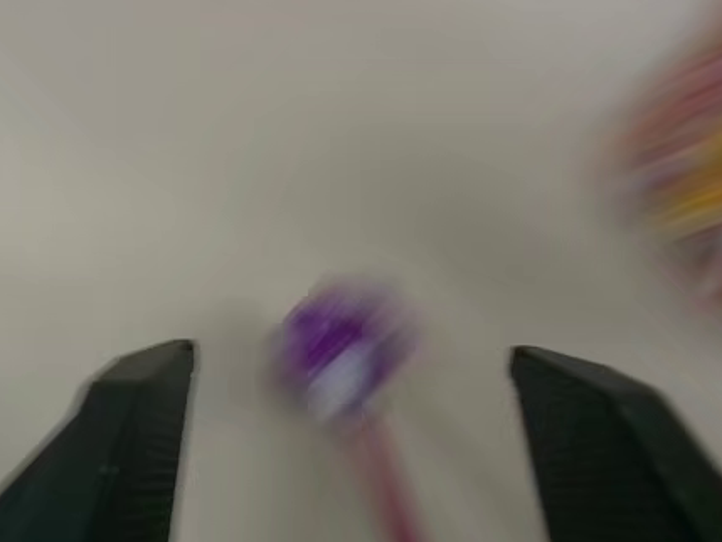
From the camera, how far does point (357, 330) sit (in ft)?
0.392

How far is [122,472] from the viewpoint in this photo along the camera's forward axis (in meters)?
0.065

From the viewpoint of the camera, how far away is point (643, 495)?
2.66 inches

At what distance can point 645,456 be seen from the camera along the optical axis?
0.068 m

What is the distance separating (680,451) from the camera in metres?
0.068

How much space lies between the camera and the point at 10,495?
6.1cm

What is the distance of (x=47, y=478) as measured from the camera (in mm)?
62
